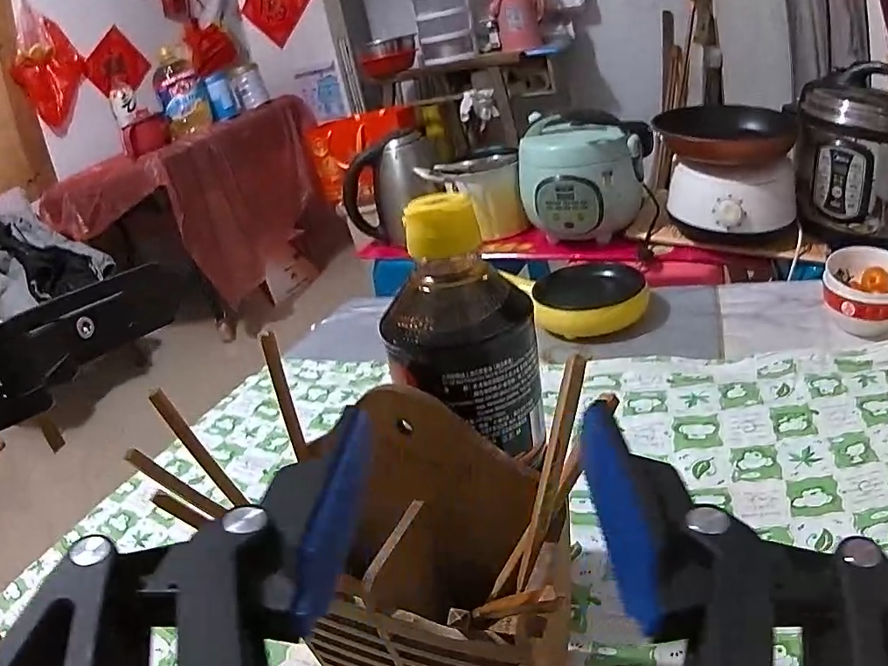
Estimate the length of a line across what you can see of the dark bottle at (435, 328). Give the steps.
True size ≈ 7.1 cm
Endpoints: (381, 335), (533, 317)
Size in pixels = √((533 − 381)² + (335 − 317)²) = 153 px
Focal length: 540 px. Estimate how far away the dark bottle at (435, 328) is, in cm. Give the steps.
Depth = focal length × true size / size in pixels = 540 × 7.1 / 153 = 25.1 cm
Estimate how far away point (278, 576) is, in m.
0.07
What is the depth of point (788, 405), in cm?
43.3
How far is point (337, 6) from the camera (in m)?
2.19
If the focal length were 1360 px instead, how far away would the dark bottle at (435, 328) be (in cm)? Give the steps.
Depth = focal length × true size / size in pixels = 1360 × 7.1 / 153 = 63.1 cm
